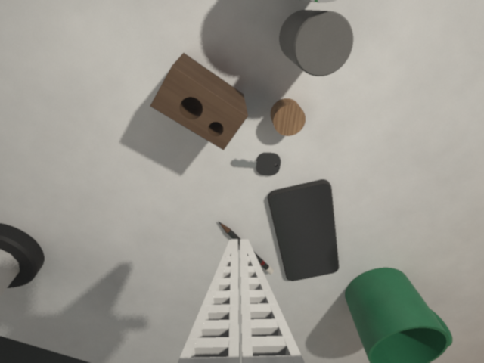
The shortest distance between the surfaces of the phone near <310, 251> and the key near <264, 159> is 0.020 m.
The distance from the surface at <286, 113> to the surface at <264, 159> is 0.060 m.
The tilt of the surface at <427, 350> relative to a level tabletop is 90°.
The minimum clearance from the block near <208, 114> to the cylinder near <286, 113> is 0.030 m.
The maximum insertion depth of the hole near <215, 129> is 0.020 m.
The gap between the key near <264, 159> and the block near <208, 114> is 0.040 m.
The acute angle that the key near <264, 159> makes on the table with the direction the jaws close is 6°.
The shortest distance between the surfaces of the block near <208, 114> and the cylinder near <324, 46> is 0.049 m.
